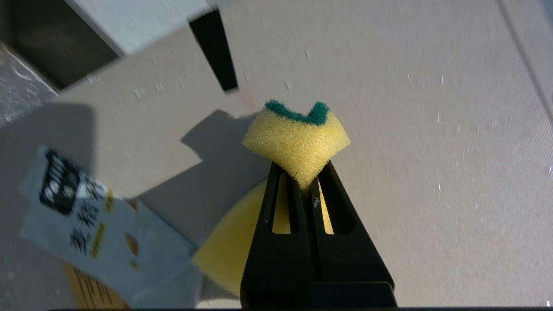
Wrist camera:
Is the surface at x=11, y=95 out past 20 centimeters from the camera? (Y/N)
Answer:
Y
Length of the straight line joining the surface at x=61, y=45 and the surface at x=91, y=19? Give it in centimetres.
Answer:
7.2 centimeters
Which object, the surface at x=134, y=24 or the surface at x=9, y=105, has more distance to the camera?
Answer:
The surface at x=9, y=105
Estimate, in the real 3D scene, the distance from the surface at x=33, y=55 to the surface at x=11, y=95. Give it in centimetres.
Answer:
7.2 centimeters
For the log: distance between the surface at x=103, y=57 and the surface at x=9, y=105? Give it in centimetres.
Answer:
18.9 centimeters
